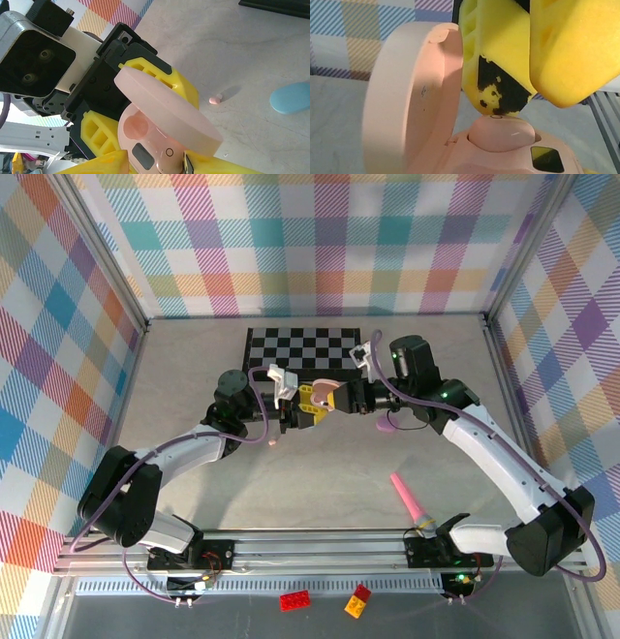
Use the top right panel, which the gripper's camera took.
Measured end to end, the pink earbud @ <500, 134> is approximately 2 cm.
